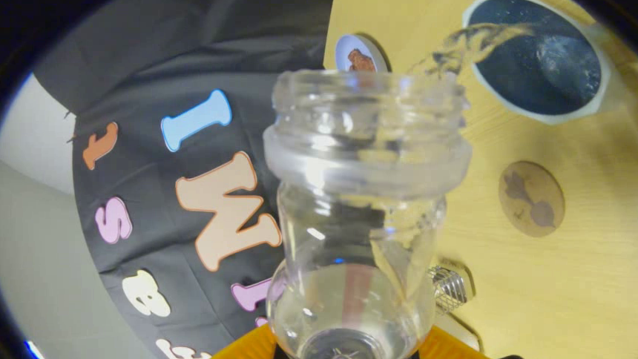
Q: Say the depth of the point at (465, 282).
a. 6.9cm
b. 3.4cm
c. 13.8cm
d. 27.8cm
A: d. 27.8cm
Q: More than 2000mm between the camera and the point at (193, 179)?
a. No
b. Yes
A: a. No
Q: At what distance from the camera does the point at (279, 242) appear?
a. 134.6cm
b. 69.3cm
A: b. 69.3cm
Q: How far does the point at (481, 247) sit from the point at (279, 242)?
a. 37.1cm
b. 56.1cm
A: b. 56.1cm
